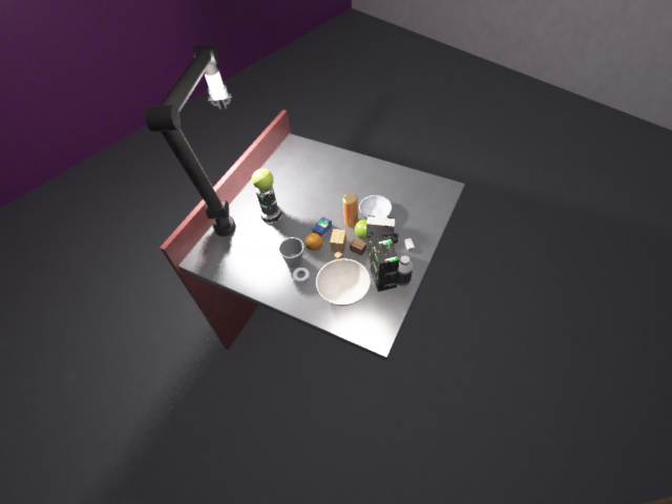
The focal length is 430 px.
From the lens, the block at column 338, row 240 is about 1.54 meters away.
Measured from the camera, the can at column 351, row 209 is 1.56 meters away.
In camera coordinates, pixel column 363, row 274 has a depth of 1.47 meters.
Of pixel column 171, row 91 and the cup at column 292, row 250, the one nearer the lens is pixel column 171, row 91.
